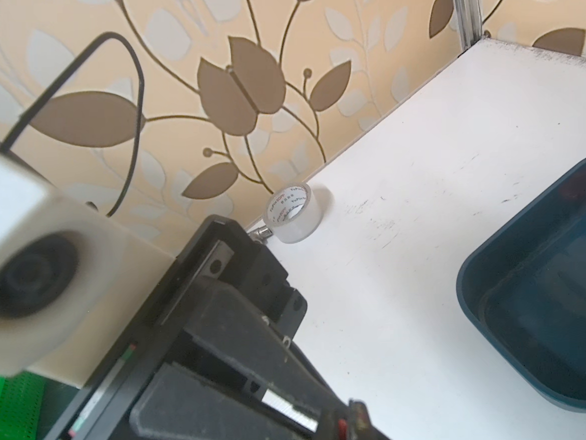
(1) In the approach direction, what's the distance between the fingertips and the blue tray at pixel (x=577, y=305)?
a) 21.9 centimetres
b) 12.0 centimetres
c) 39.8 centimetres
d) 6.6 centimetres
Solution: a
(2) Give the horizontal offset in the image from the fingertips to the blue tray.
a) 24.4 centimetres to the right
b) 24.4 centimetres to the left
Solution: a
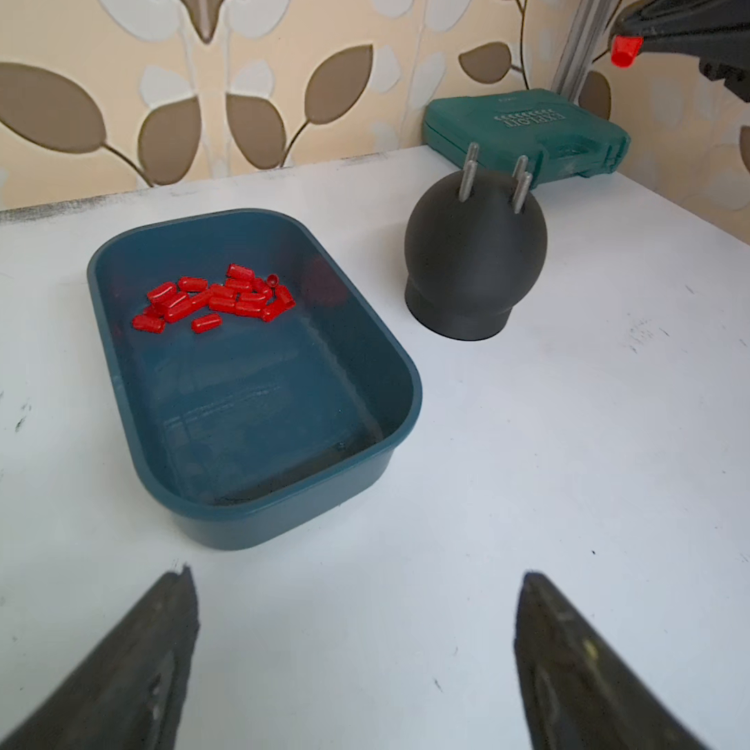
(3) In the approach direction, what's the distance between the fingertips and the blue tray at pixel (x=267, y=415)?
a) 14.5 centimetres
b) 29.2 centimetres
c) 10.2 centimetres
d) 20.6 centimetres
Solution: d
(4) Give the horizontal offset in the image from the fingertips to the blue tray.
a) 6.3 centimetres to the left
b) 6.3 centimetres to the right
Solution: a
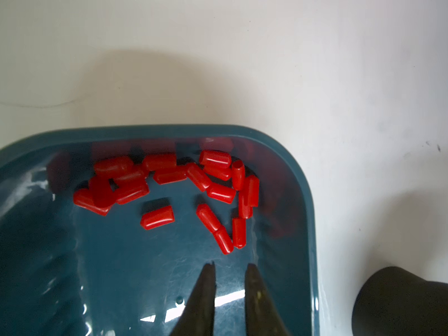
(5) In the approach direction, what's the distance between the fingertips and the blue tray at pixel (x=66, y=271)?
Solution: 2.2 centimetres
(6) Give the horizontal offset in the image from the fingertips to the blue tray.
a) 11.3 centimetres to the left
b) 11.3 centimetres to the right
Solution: a
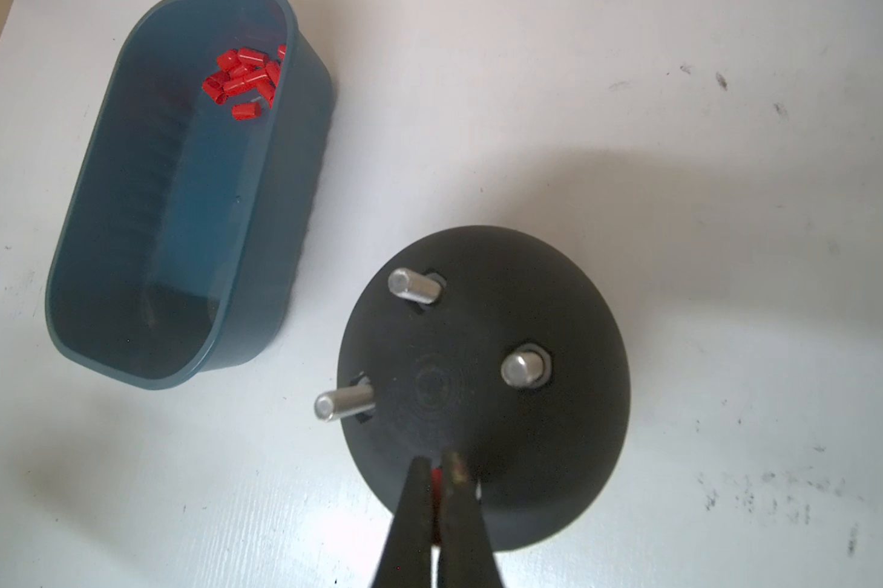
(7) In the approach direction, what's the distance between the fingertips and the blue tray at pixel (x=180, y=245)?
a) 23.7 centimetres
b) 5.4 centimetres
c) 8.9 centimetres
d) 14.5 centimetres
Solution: a
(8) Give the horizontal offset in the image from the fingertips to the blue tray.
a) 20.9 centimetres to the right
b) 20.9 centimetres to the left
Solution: b
